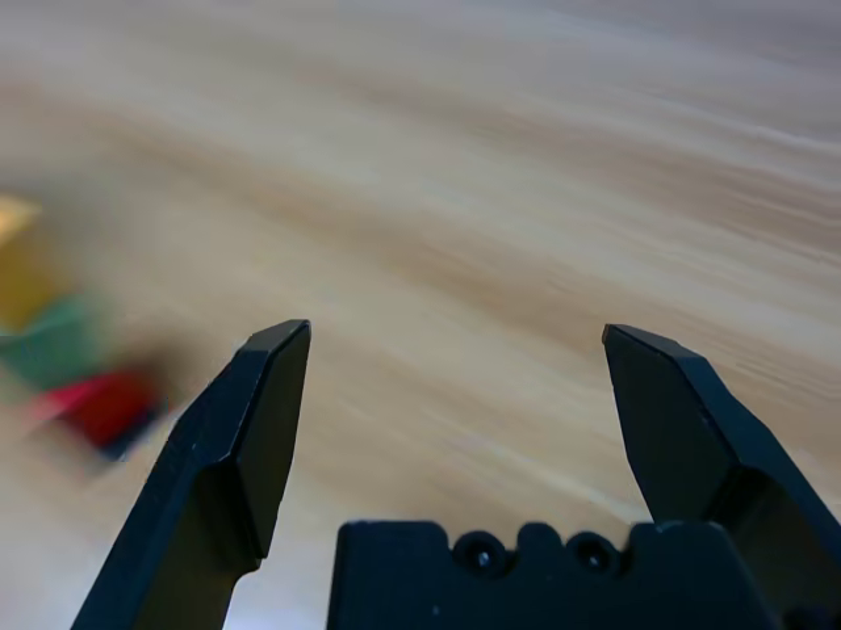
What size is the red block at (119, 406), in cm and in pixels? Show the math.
True size: about 4.5 cm
Endpoints: (66, 421), (155, 396)
Apparent size = sqrt((155 - 66)^2 + (421 - 396)^2) = 92 px
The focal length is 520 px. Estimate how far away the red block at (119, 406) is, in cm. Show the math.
Depth = focal length * true size / apparent size = 520 * 4.5 / 92 = 25.4 cm
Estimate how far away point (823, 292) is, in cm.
30.2
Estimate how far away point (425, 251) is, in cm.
35.1
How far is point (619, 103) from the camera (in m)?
0.434
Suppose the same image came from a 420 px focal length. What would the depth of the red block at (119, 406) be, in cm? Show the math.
Depth = focal length * true size / apparent size = 420 * 4.5 / 92 = 20.5 cm
